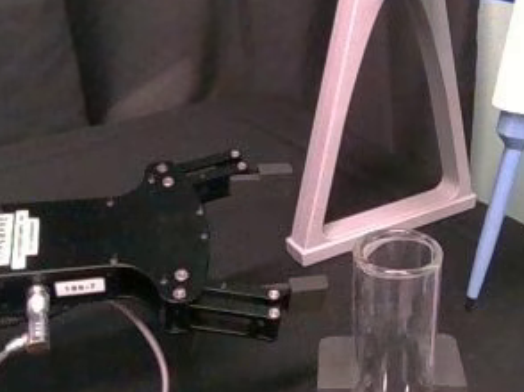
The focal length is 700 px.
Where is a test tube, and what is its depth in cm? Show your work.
Pixel: (396, 262)
Endpoints: (359, 365), (432, 365)
Size in the image = 432 − 359 = 73 px
Physical size ≈ 1.5 cm
Depth = focal length × physical size ÷ size in the image = 700 × 1.5 ÷ 73 = 14.4 cm
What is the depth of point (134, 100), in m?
0.763
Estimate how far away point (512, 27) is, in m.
0.313
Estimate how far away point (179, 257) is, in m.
0.320
